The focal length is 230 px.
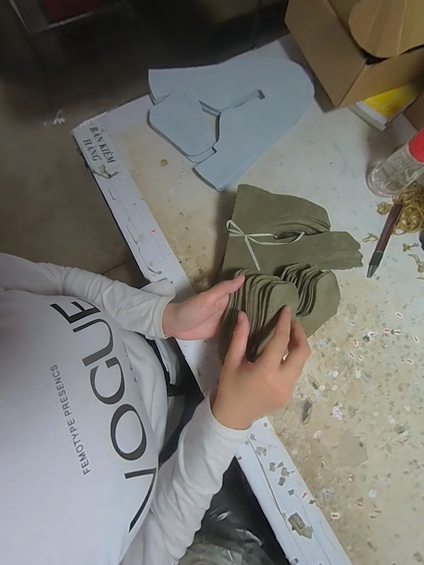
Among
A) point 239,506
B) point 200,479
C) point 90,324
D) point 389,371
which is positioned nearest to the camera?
point 90,324

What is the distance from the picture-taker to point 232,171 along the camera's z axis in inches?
14.74

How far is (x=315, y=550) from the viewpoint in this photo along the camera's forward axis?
282mm

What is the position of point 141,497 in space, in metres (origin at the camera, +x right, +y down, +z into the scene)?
(-0.059, 0.179, 0.188)

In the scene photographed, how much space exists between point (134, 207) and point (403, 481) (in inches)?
21.75

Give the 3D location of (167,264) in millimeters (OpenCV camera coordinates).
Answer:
(-69, -28, 355)

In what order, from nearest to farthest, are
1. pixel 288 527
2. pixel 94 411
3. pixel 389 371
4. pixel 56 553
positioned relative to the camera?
pixel 56 553
pixel 94 411
pixel 288 527
pixel 389 371

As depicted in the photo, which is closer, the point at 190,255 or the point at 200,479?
the point at 200,479

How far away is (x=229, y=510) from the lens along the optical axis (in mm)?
454

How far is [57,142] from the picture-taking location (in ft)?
4.92

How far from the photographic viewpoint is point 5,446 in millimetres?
138

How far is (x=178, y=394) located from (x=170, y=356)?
0.06 m

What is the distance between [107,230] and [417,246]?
1.49 metres

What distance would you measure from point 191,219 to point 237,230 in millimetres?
96

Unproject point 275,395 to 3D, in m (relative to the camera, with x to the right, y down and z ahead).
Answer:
(0.064, 0.113, 0.225)

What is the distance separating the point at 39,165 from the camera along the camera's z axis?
4.745 feet

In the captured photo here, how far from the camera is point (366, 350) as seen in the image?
0.34 meters

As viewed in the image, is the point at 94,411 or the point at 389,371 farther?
the point at 389,371

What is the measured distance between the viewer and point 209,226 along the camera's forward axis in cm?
37.2

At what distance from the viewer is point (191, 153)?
385 millimetres

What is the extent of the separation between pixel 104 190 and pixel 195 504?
462mm

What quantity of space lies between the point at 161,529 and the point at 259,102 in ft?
2.13
